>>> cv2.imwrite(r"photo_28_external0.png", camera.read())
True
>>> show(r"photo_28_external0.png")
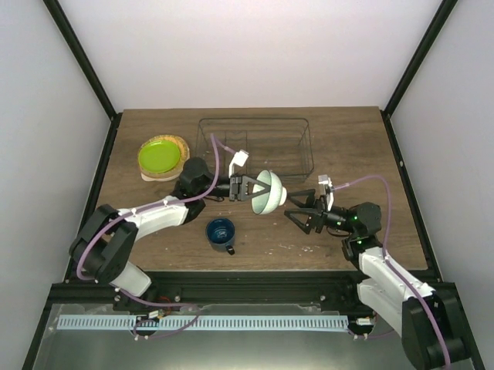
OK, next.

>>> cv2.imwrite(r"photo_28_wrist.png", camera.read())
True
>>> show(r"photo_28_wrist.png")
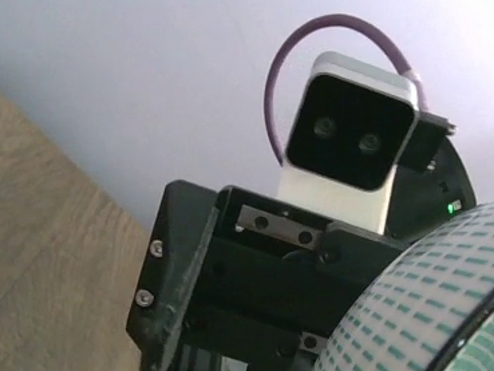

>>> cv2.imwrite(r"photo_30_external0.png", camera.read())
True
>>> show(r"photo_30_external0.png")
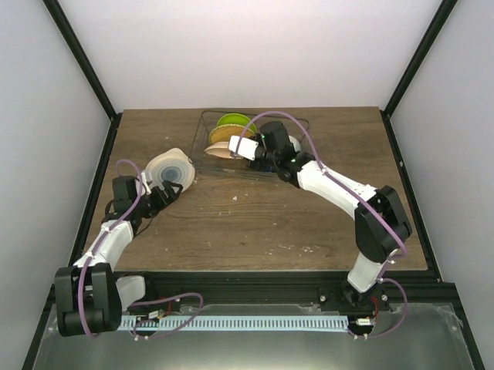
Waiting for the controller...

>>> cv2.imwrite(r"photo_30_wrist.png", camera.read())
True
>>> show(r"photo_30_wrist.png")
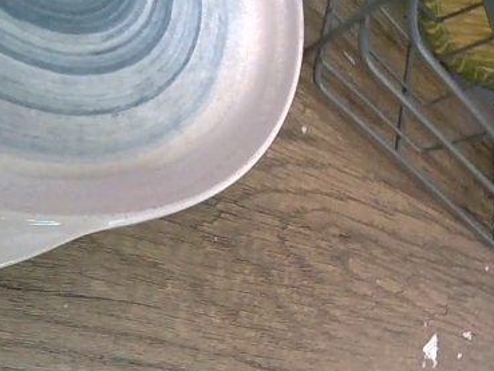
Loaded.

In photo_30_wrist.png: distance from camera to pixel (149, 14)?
19.2 cm
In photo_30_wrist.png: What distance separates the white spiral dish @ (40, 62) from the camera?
16.5 cm
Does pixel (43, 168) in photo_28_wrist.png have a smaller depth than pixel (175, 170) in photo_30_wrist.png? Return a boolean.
false
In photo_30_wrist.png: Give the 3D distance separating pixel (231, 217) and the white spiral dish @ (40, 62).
8.7 cm
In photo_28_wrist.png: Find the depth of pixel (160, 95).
64.2 cm
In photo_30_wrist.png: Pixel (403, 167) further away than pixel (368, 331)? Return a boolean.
true
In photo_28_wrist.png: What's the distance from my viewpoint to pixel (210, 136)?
66.3 cm
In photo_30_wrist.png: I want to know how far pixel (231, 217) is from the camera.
21.1 cm
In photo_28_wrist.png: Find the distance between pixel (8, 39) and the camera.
61.6 cm
